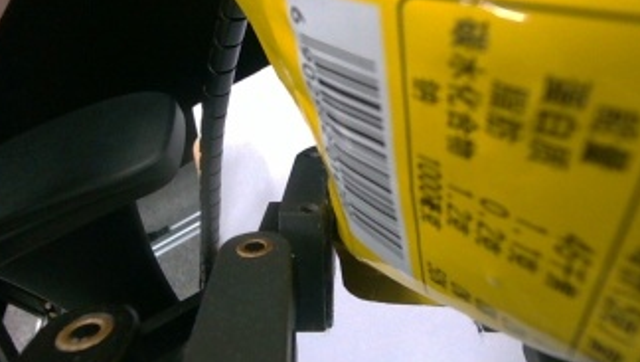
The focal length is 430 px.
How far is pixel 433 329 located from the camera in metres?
0.192

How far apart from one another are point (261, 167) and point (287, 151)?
2.1cm

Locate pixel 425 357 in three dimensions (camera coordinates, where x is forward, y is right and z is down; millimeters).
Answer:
(186, 46, 76)

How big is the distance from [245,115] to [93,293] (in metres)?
0.163

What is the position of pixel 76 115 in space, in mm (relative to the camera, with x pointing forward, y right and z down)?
(274, -149, -40)

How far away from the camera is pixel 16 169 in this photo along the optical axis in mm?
252

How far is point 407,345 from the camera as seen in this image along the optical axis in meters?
0.192

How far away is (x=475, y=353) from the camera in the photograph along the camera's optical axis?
17.9 cm

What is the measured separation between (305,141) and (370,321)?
0.136m

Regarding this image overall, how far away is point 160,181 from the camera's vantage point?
9.26 inches

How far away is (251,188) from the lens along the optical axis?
292 mm

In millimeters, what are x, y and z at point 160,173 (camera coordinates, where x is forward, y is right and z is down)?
(233, -82, -4)

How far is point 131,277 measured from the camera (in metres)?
0.319

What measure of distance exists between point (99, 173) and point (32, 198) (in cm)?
3.5

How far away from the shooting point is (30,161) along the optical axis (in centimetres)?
25.3

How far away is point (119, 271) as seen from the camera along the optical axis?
0.311 m

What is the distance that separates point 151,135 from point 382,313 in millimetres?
153

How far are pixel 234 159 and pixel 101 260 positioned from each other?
108 millimetres
